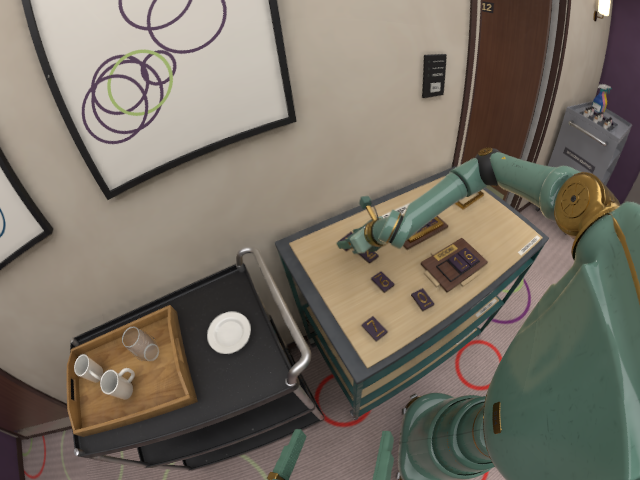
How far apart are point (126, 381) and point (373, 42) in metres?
1.186

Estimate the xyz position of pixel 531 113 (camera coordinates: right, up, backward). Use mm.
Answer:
(1451, 868, -1424)

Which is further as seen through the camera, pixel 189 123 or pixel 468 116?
pixel 468 116

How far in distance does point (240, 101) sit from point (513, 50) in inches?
74.01

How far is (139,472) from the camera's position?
3.300 ft

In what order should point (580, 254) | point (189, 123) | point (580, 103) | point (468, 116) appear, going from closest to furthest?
point (580, 254)
point (189, 123)
point (468, 116)
point (580, 103)

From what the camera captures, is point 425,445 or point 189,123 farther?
point 425,445

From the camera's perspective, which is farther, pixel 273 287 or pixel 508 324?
pixel 508 324

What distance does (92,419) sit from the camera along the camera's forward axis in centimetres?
53.2

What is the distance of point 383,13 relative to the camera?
1.971 ft

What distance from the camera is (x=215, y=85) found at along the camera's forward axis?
0.553 metres

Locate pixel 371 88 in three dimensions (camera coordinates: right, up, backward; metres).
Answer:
(0.155, 0.455, -0.756)

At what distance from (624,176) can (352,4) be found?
3.377 m

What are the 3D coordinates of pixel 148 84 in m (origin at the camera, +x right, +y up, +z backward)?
(-0.374, 0.340, -0.473)

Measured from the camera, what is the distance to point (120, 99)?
1.505 feet

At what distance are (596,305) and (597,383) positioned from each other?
0.092 metres

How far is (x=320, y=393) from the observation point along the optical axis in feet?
4.453

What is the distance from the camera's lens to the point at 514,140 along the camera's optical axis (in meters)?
1.660

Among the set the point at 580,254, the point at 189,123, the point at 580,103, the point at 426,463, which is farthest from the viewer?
the point at 580,103

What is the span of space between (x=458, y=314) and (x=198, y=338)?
738mm

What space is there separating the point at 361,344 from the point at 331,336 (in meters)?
0.082

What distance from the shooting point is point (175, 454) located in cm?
75.3

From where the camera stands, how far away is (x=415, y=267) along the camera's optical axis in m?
0.809
